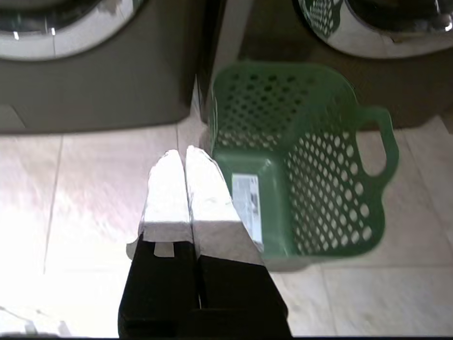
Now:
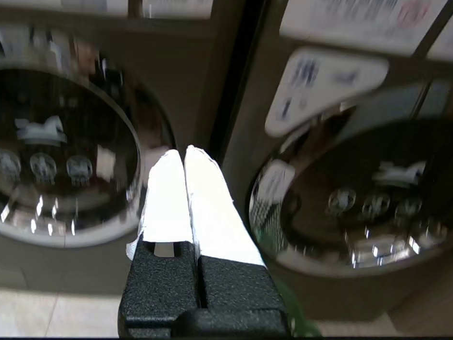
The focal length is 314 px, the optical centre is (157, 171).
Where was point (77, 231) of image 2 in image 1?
[60, 30]
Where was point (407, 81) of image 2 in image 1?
out of view
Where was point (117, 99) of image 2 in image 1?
out of view
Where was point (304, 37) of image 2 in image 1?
out of view
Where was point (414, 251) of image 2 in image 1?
out of view
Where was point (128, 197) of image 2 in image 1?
out of view
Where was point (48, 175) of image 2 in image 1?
out of view
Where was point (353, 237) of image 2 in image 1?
out of view
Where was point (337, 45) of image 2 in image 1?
out of view
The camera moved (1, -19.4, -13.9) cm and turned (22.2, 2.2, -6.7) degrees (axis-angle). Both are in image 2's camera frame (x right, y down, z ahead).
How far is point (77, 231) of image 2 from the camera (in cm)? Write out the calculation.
Match in image 1: (60, 30)
Lens distortion: small
With the camera's turn undone = (60, 30) rotated by (-22.2, -2.2, 6.7) degrees = (65, 149)
Disparity in y = 149 − 231 = -82 px
Pixels from centre = 149 − 171 = -22 px
Depth = (focal length × move down − pixels from centre × move ahead) ÷ disparity = (314 × (-19.4) − (-22) × (-13.9)) ÷ (-82) = (-6091.6 − 305.8) ÷ (-82) = -6397.4 ÷ (-82) = 78.0 cm
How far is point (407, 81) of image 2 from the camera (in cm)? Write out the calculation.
Match in image 1: out of view, so can't triangulate
Estimated depth ≈ 47.7 cm
